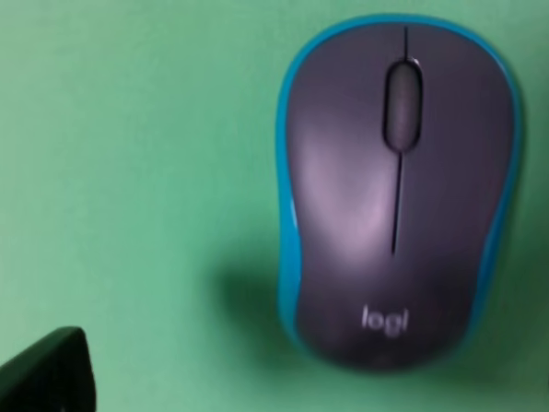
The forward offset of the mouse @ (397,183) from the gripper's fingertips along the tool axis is 1.6cm.
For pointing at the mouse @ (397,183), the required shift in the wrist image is up.
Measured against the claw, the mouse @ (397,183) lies right.
